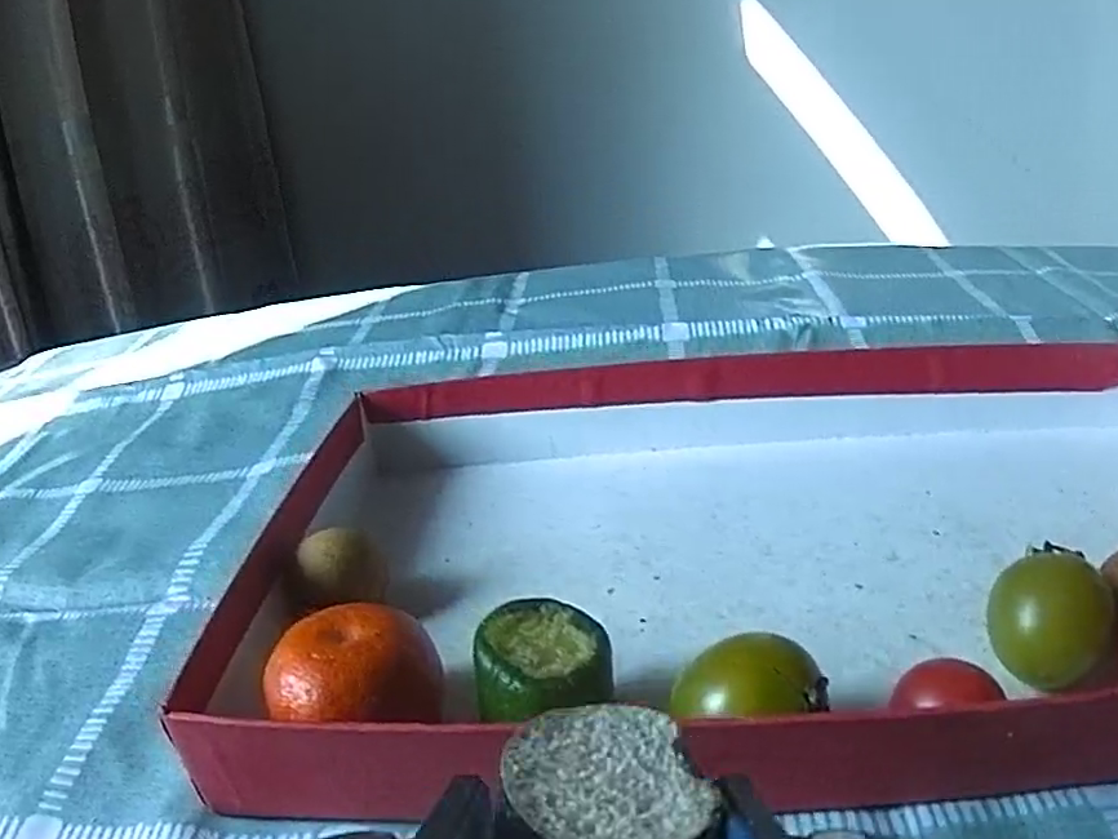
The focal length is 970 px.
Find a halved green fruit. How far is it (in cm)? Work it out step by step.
Location: (537, 651)
Edges: (473, 665), (611, 651)
Apparent span = √((611 - 473)² + (665 - 651)²) = 139 px
True span ≈ 3.2 cm
Distance from the camera = focal length · true span / apparent span = 970 · 3.2 / 139 = 22.3 cm
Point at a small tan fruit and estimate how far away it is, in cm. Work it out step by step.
Location: (344, 564)
Edges: (296, 570), (386, 564)
Apparent span = √((386 - 296)² + (570 - 564)²) = 90 px
True span ≈ 2.7 cm
Distance from the camera = focal length · true span / apparent span = 970 · 2.7 / 90 = 29.1 cm
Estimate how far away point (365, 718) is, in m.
0.212
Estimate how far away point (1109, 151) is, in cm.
90.5
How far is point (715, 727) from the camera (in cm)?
18.9
